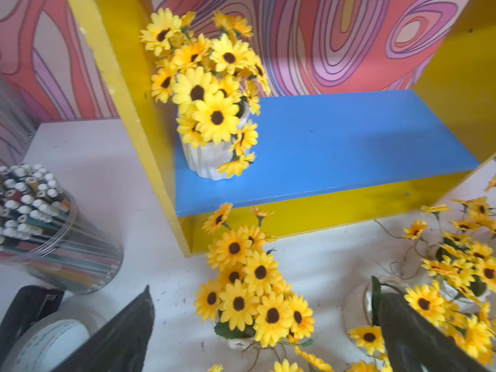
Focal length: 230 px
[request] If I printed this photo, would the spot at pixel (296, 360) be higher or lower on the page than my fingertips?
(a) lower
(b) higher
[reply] a
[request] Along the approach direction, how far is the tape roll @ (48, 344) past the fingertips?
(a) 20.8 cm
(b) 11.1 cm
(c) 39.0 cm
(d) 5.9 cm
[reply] b
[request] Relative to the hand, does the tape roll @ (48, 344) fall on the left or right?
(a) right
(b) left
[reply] b
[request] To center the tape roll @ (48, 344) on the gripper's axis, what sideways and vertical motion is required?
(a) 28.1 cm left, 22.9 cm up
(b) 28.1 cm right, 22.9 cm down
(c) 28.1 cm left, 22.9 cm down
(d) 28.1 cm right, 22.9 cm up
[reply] c
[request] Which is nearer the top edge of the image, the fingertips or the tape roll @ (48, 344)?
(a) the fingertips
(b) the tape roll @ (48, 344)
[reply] a
